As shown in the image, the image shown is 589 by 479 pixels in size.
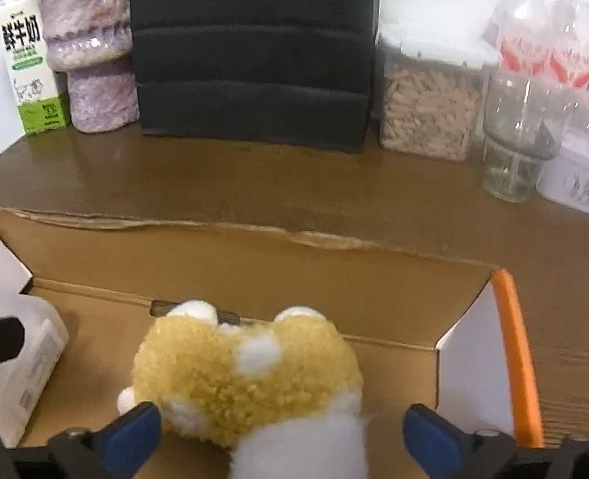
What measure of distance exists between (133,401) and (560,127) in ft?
1.472

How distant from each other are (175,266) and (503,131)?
32.9 centimetres

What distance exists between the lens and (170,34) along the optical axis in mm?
396

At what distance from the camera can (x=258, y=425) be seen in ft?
0.490

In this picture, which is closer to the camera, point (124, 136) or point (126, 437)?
point (126, 437)

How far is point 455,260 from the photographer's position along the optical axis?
19.1cm

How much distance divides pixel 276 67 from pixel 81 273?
0.879 feet

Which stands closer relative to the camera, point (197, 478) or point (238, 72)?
point (197, 478)

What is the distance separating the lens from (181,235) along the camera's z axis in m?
0.216

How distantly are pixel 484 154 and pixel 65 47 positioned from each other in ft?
1.539

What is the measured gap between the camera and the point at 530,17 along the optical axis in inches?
14.12

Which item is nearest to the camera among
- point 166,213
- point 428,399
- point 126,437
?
point 126,437

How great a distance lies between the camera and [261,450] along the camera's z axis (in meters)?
0.140

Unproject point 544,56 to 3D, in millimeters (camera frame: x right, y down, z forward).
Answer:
(265, -209, 367)

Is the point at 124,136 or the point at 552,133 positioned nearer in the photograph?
the point at 552,133

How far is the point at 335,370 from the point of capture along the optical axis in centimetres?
16.0

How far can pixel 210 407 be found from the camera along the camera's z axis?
158 mm

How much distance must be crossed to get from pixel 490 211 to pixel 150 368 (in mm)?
315

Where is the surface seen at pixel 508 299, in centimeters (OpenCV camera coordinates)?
(9.5, 2.3, 16.9)

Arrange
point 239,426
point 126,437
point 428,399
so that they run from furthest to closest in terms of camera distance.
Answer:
point 428,399, point 239,426, point 126,437

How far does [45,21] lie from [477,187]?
516 millimetres

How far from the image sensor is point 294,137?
1.417 feet

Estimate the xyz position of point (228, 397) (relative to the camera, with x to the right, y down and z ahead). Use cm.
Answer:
(-2.6, 6.2, 15.6)
